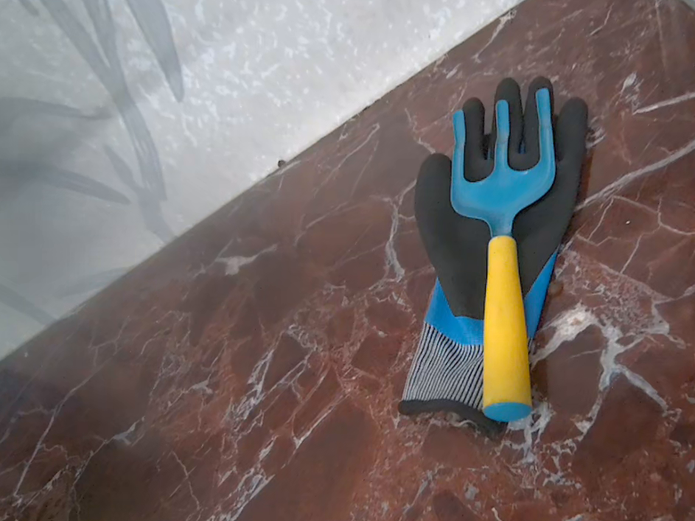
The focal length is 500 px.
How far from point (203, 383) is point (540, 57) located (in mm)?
377

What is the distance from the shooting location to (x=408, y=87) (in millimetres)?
507

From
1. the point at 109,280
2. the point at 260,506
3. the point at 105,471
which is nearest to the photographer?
the point at 260,506

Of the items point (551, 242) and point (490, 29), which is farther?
point (490, 29)

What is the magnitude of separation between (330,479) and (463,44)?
38.9cm

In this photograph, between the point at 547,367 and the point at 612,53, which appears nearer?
the point at 547,367

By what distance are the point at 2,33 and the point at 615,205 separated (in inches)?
21.07

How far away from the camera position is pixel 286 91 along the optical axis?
0.571 m

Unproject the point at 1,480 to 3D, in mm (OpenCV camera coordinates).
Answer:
(-321, 202, 559)

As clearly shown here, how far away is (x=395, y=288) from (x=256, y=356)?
129 millimetres

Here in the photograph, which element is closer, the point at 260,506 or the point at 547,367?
the point at 547,367

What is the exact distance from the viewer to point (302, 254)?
462mm

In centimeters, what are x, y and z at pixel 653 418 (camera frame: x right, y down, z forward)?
(14.6, 7.0, 20.7)

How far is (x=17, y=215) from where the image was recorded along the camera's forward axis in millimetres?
650

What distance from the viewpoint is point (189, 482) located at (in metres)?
0.389

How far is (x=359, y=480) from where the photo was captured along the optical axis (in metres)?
0.296

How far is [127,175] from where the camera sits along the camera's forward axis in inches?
24.63

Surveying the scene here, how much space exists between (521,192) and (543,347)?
0.312ft

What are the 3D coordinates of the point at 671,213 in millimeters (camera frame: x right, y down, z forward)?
(187, -27, 257)

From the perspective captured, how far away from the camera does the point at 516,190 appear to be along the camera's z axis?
1.010 ft

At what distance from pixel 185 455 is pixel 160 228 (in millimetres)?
323

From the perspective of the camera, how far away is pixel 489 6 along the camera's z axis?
517 mm

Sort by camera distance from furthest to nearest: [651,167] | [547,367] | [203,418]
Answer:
[203,418] > [651,167] > [547,367]
